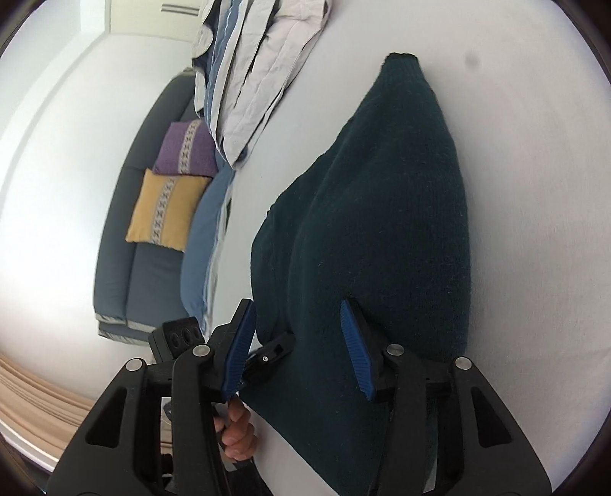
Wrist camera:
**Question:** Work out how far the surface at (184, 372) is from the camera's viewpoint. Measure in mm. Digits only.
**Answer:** 65

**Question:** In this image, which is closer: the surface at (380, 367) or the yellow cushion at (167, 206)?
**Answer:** surface at (380, 367)

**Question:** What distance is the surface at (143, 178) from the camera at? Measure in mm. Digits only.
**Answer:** 1265

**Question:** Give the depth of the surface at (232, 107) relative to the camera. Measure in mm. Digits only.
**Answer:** 599

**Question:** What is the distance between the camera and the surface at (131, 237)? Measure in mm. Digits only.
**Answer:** 1138

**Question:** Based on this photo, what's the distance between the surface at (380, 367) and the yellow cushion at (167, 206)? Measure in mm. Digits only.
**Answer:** 1369

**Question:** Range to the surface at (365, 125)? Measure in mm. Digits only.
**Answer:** 143

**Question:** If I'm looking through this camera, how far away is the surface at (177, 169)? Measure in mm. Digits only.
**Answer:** 1200

